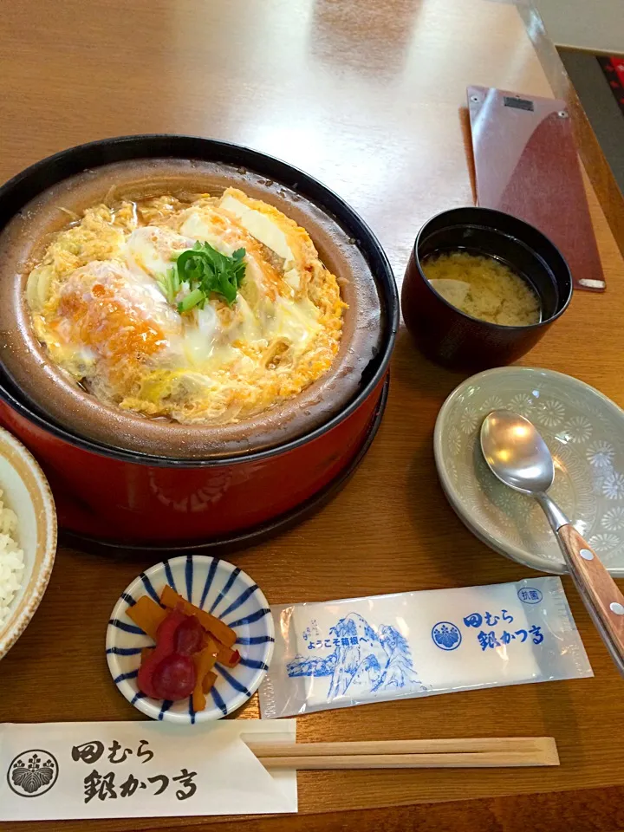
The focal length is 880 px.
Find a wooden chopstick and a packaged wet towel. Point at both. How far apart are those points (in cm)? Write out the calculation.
Wooden chopstick: pixel (412, 752), depth: about 46.6 cm
Packaged wet towel: pixel (419, 645), depth: about 50.1 cm
Offset in the image plane: about 4.8 cm
Depth offset = 50.1 - 46.6 = 3.5 cm
Straight-line distance = sqrt(offset in the image plane^2 + depth offset^2) = sqrt(4.8^2 + 3.5^2) = 5.9 cm
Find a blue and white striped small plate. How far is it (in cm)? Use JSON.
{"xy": [211, 598], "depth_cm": 48.6}
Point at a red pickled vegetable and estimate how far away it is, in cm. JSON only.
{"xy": [159, 652], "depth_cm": 44.9}
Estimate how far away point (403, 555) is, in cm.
53.7
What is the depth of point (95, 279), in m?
0.495
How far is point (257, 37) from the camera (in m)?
0.819
